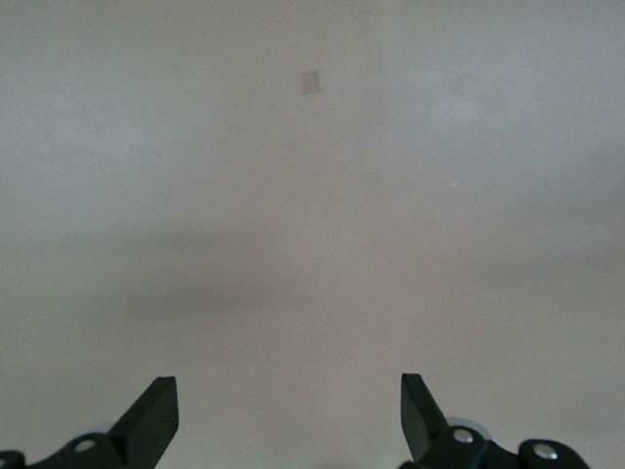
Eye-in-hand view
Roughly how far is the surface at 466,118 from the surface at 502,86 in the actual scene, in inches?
2.4 inches
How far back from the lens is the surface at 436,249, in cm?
55.7 centimeters
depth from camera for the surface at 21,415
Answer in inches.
24.8 inches
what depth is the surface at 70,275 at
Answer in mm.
575 millimeters
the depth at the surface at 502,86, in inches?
20.0 inches
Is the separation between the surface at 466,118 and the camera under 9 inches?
No
